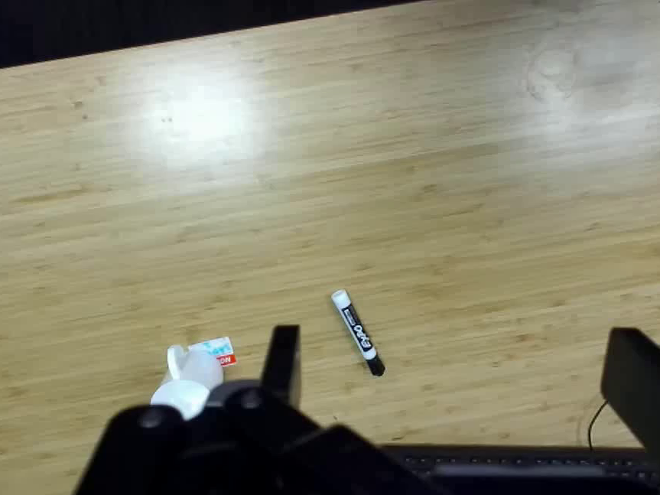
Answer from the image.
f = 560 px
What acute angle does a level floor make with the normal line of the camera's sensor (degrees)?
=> 74°
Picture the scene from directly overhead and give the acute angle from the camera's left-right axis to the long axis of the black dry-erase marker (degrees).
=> 62°
